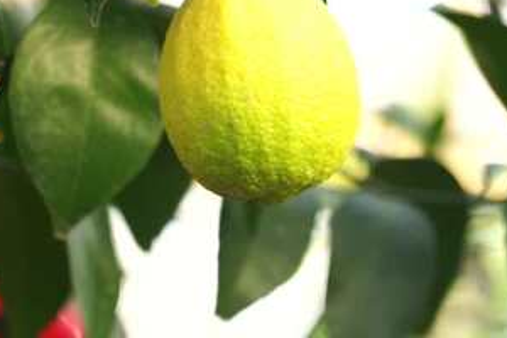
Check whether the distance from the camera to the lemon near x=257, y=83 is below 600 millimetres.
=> no
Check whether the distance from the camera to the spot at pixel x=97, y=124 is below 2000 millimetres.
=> yes
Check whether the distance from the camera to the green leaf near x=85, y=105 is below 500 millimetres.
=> no
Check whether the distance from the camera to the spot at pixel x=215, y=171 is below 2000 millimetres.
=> yes
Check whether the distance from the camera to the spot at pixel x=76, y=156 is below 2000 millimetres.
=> yes
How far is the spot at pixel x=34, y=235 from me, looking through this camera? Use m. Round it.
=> around 1.08 metres
